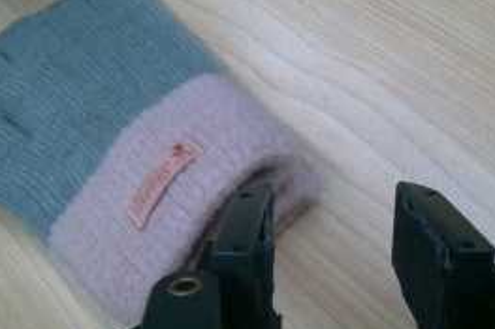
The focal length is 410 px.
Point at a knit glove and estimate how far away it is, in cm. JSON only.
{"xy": [119, 143], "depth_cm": 14.1}
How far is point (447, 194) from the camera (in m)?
0.161
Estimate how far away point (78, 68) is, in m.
0.187
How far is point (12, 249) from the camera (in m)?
0.166
